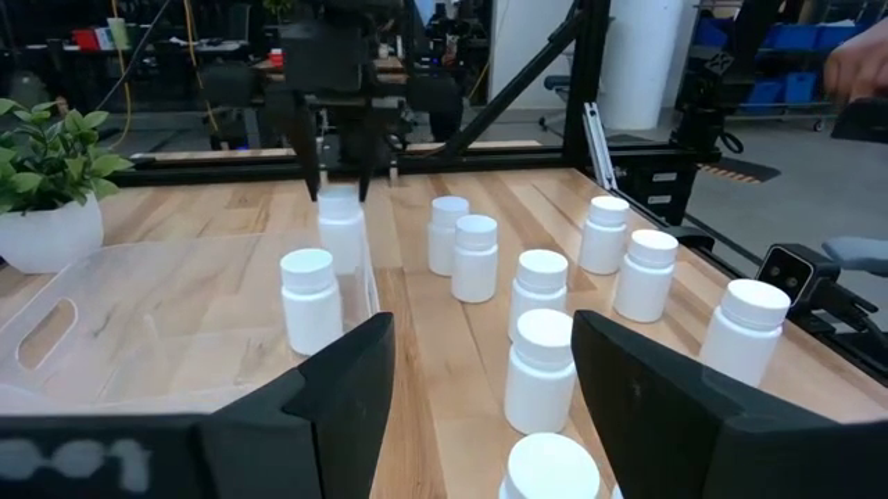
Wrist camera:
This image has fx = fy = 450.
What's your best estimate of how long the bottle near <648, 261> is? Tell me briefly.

A ruler laid along the bottle near <648, 261> would read about 3.1 in.

